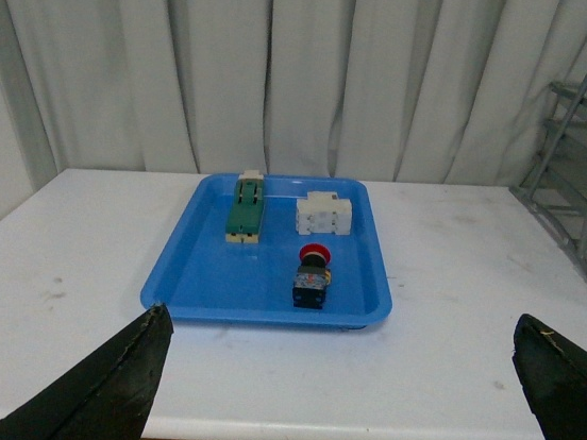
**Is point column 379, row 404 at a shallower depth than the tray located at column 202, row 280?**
yes

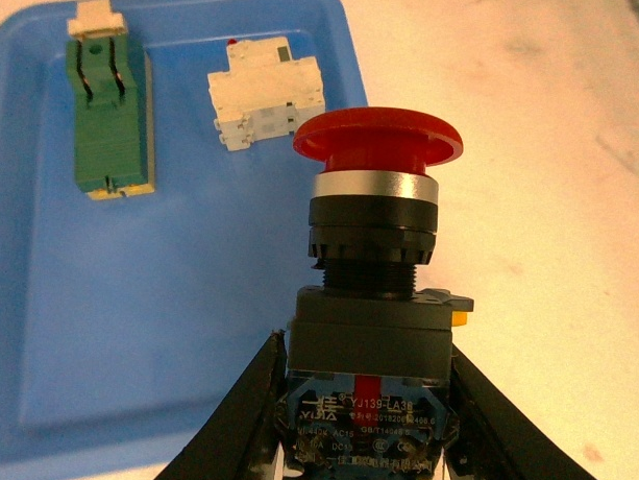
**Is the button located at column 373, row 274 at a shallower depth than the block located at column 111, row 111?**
yes

